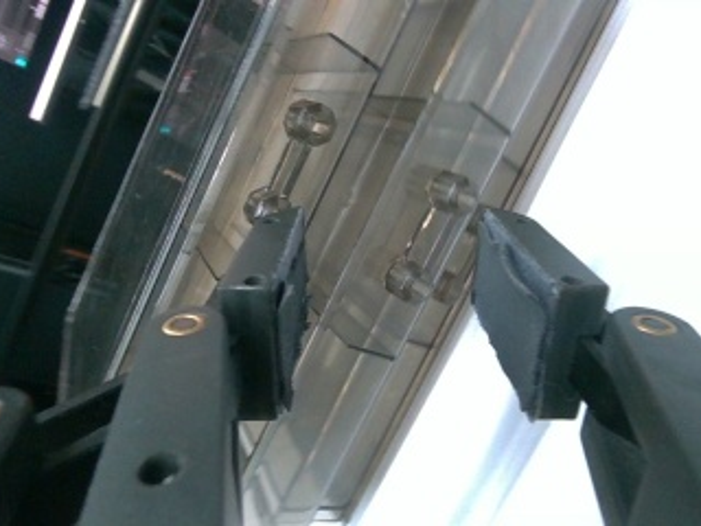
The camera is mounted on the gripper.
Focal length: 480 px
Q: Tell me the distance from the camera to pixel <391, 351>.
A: approximately 6.4 in
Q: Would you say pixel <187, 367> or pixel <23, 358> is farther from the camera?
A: pixel <23, 358>
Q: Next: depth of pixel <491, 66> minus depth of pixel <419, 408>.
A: approximately -1.3 in
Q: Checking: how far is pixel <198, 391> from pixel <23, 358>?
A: approximately 56.4 in
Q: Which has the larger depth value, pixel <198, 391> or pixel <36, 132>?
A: pixel <36, 132>
